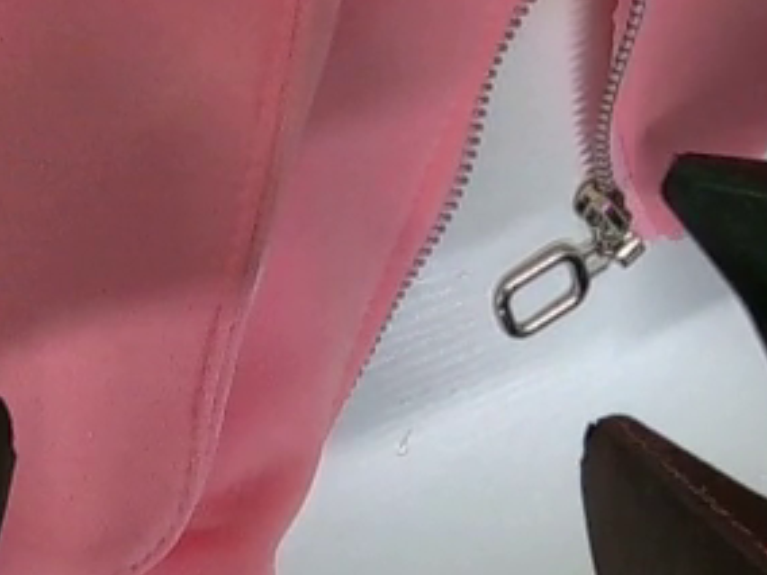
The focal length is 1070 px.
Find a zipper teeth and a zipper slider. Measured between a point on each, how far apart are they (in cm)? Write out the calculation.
Zipper teeth: at (598, 125), depth ≈ 22.6 cm
Zipper slider: at (598, 203), depth ≈ 23.6 cm
Gap in the image plane ≈ 1.6 cm
Depth gap = 23.6 - 22.6 = 1.0 cm
Straight-line distance = sqrt(gap in the image plane^2 + depth gap^2) = sqrt(1.6^2 + 1.0^2) = 1.9 cm
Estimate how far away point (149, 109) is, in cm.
14.1
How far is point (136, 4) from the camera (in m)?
0.135
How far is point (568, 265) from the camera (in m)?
0.240
